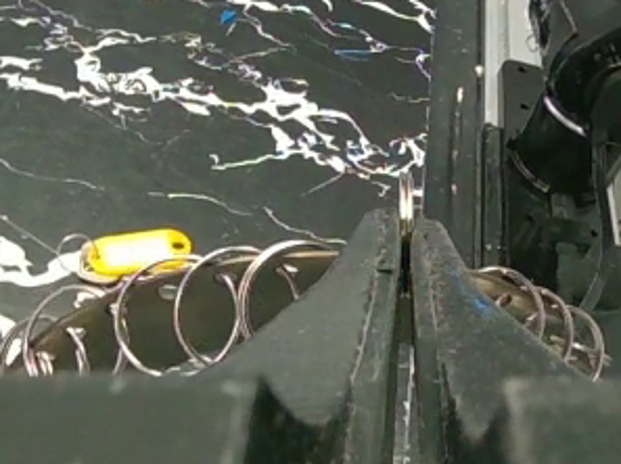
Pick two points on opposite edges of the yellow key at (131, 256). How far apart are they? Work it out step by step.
True size ≈ 5.4 cm
Opposite edges: (77, 263), (191, 249)
Apparent size = √((191 − 77)² + (263 − 249)²) = 115 px
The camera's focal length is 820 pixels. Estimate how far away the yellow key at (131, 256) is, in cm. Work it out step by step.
Distance = focal length × true size / apparent size = 820 × 5.4 / 115 = 38.5 cm
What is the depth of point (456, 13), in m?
0.65
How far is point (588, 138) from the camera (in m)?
0.46
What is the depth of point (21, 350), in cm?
34.8
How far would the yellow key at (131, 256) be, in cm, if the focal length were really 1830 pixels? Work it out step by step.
Distance = focal length × true size / apparent size = 1830 × 5.4 / 115 = 85.9 cm
